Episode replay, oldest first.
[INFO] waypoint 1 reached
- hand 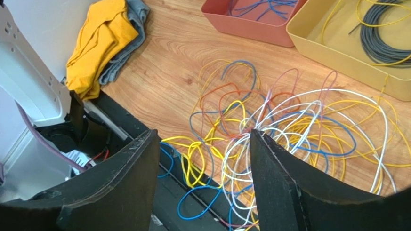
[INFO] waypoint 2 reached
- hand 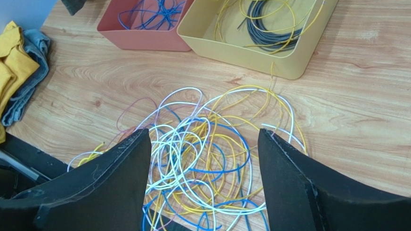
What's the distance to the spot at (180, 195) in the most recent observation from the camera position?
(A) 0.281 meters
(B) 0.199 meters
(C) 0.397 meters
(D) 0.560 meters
C
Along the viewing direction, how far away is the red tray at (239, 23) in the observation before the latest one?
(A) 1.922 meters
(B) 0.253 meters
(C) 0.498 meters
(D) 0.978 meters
C
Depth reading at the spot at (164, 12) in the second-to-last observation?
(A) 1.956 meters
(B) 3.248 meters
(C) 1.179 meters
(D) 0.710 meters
D
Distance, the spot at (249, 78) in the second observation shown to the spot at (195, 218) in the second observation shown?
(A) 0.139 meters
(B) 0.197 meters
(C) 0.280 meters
B
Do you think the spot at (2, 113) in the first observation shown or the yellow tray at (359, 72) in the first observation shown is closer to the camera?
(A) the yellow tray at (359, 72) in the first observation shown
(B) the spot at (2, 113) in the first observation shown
A
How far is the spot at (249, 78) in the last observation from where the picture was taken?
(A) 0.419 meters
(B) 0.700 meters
A
